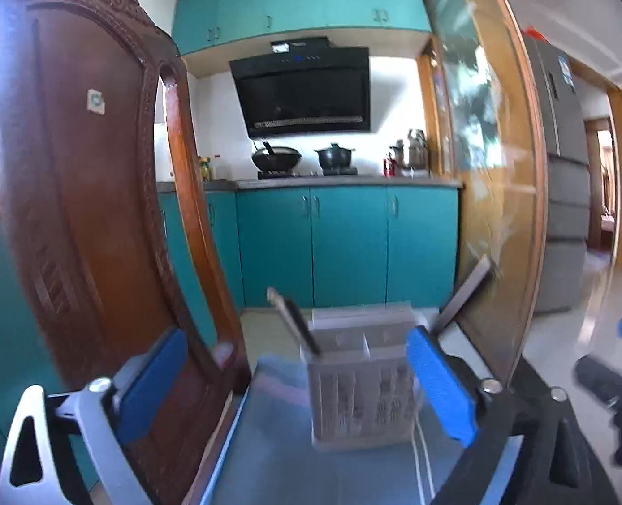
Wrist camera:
> Out of the blue cloth at pixel (x=307, y=477) and the spot at (x=333, y=267), which one is the farther away?
the spot at (x=333, y=267)
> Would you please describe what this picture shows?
A gripper with blue pads is held around a light-coloured plastic basket on a blue-grey surface, with a carved wooden chair back on the left and teal cabinets, a range hood and pots behind.
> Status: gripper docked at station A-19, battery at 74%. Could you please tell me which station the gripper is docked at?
Station A-19
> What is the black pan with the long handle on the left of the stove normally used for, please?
It is normally used for frying or cooking food.
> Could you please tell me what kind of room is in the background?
A kitchen
